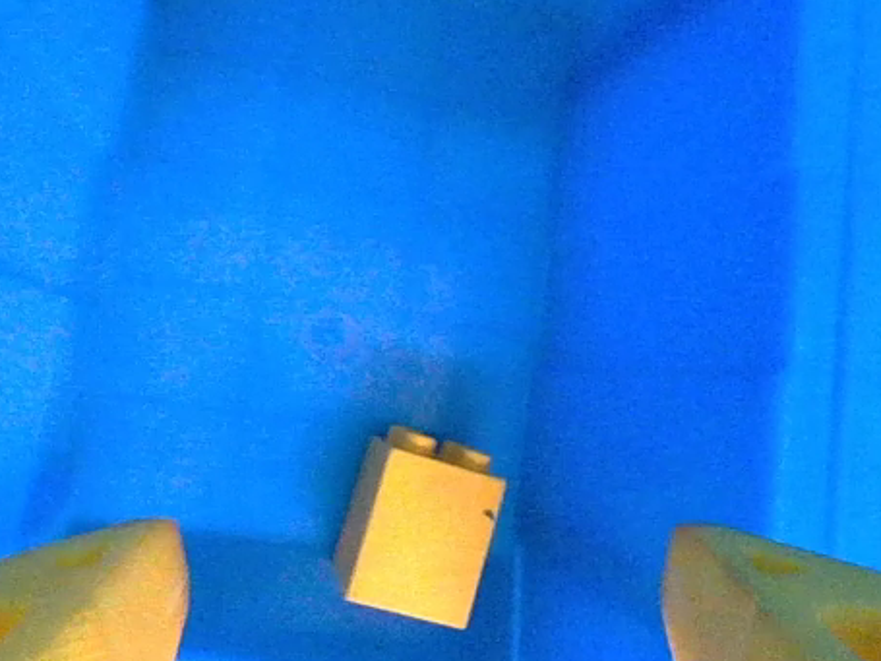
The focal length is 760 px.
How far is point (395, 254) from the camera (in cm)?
22.2
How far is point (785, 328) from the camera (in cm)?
12.8
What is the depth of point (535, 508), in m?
0.212
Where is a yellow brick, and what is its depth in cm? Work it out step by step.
Position in the image: (419, 530)
Edge pixels: (395, 614), (443, 442)
Span in the image = √((443 - 395)² + (614 - 442)²) = 179 px
Actual span ≈ 4.5 cm
Distance from the camera = focal length · actual span / span in the image = 760 · 4.5 / 179 = 19.1 cm
